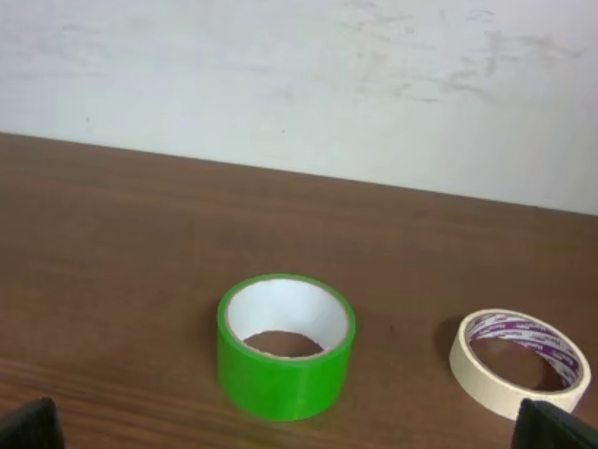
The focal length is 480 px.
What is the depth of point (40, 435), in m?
0.086
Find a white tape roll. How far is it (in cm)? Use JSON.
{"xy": [499, 323], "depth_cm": 37.4}
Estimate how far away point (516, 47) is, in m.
0.518
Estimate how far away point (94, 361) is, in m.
0.324
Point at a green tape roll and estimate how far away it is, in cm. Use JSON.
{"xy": [282, 388], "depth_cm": 28.2}
